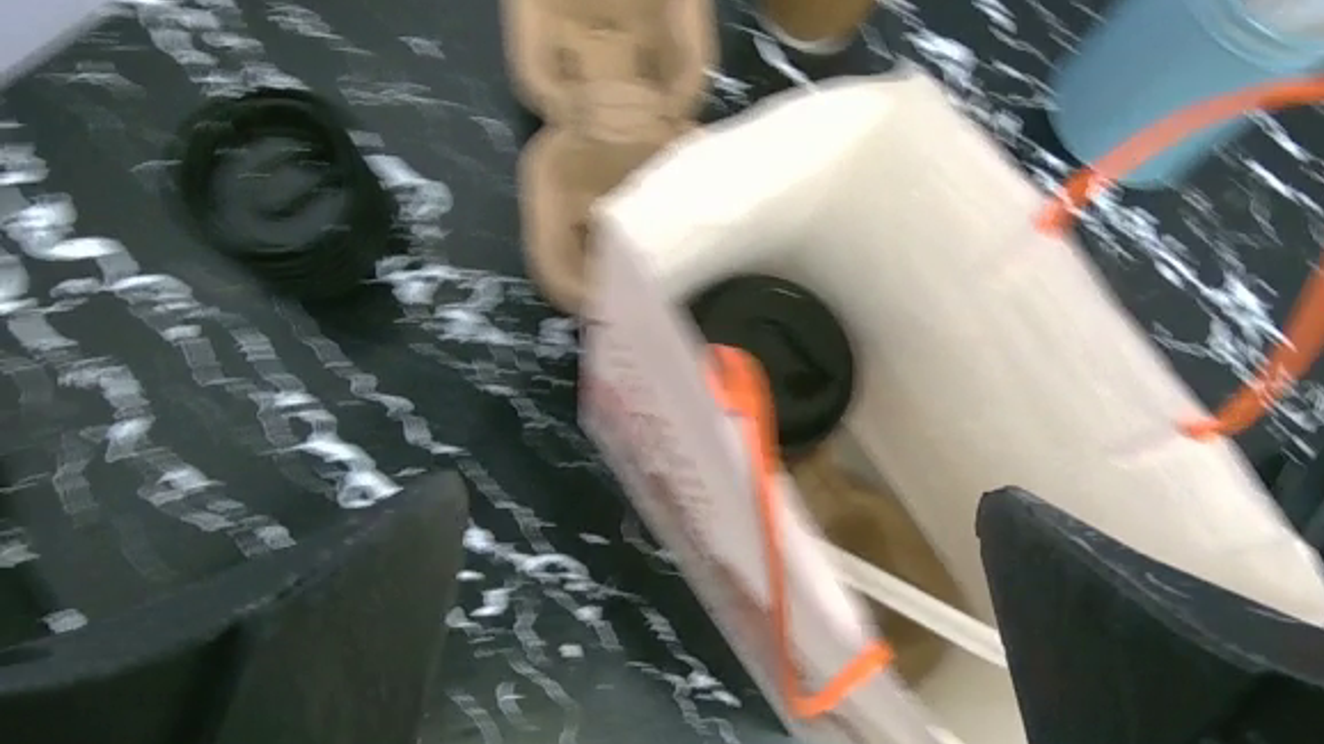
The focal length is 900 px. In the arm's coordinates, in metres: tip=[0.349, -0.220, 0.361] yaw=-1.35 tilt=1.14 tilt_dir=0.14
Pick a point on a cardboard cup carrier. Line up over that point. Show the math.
Cardboard cup carrier: pixel (1011, 374)
Where the gripper would land: (623, 594)
Gap right in the image ≈ 0.131 m
Gap up in the image ≈ 0.074 m
Image right, in the arm's axes = (cos(yaw), sin(yaw)) = (cos(-1.35), sin(-1.35)) = (0.219, -0.976)
Image up, in the arm's axes = (-sin(yaw), cos(yaw)) = (0.976, 0.219)
Move = gap right × image right + gap up × image up = 0.131 × (0.219, -0.976) + 0.074 × (0.976, 0.219) = (0.101, -0.112) m
Goal = tip + move = (0.349, -0.220) + (0.101, -0.112) = (0.450, -0.332) m
Distance to move = √(0.101² + (-0.112)²) = 0.151 m
Lined up before the move (within 0.02 m)? 0.151 ≥ 0.02, so no
